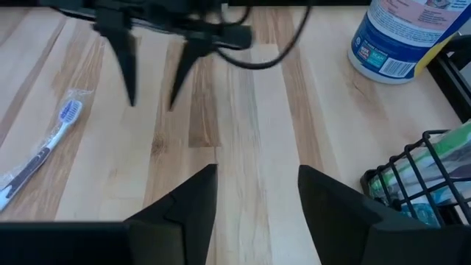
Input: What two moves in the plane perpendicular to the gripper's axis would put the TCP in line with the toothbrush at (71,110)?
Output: 21.3 centimeters to the left, 2.0 centimeters down
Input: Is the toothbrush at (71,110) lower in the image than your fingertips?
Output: no
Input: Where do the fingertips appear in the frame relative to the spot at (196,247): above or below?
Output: above
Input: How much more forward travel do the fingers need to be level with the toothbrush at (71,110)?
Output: about 18.5 centimeters
